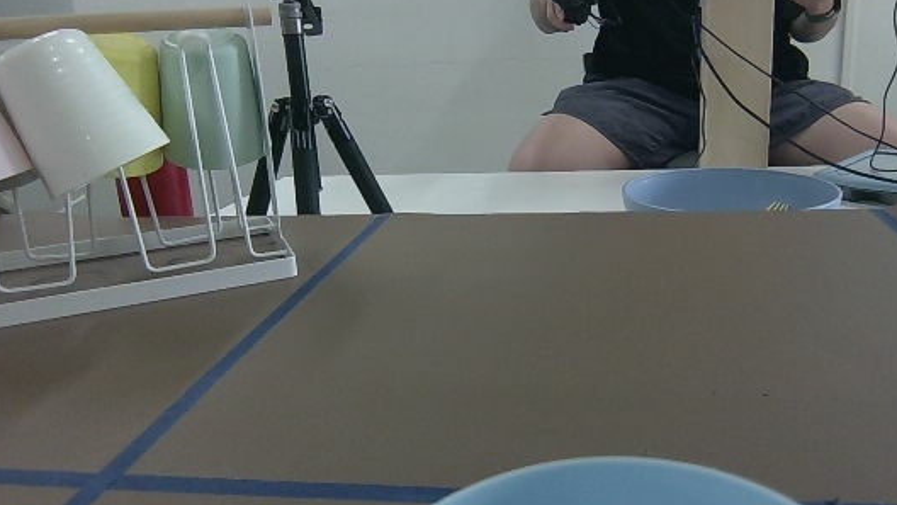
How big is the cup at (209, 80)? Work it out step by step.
Actual size: about 9.2 cm
Opposite edges: (207, 29), (215, 168)
Size in pixels = sqrt((215 - 207)^2 + (168 - 29)^2) = 139 px
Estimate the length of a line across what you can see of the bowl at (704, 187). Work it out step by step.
Actual size: about 19.6 cm
Opposite edges: (622, 190), (840, 190)
Size in pixels = 840 - 622 = 218 px
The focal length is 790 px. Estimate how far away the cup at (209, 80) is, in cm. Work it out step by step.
Depth = focal length * actual size / size in pixels = 790 * 9.2 / 139 = 52.3 cm
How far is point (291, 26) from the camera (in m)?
0.804
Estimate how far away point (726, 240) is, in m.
0.563
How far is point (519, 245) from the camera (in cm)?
57.2
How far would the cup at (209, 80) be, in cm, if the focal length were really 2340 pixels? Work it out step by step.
Depth = focal length * actual size / size in pixels = 2340 * 9.2 / 139 = 154.9 cm
